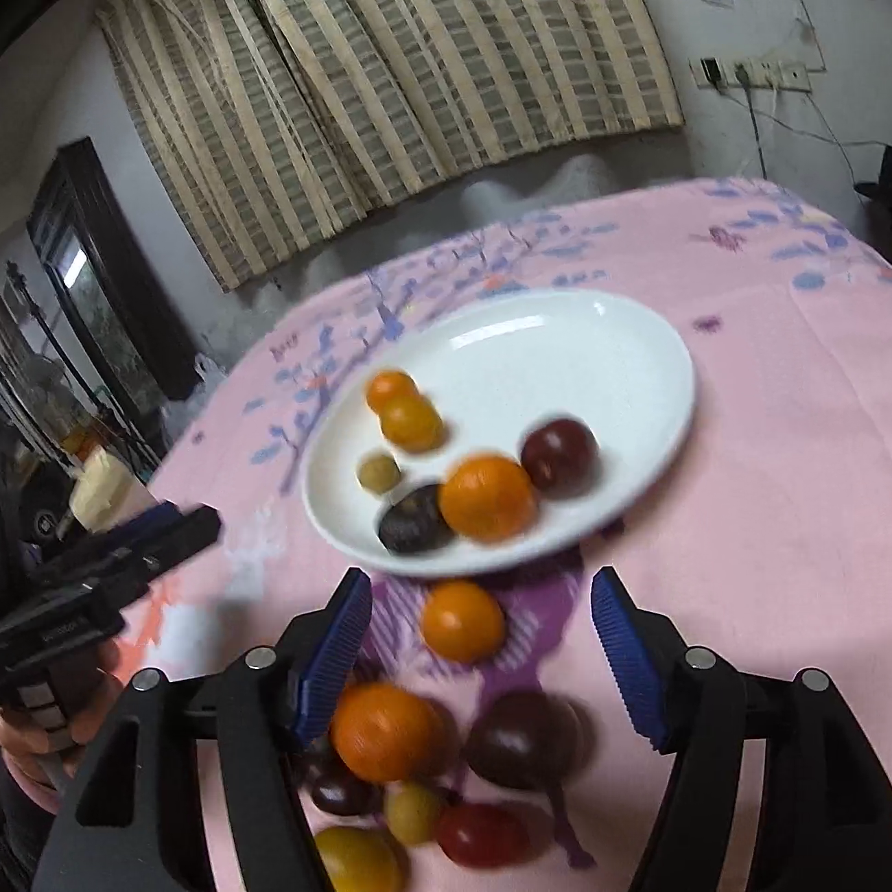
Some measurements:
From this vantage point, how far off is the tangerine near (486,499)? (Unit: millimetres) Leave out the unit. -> 188
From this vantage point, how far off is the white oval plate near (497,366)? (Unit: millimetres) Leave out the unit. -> 319
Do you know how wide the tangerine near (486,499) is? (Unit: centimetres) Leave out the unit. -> 4.3
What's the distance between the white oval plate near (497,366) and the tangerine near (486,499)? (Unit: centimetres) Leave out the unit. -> 16.0
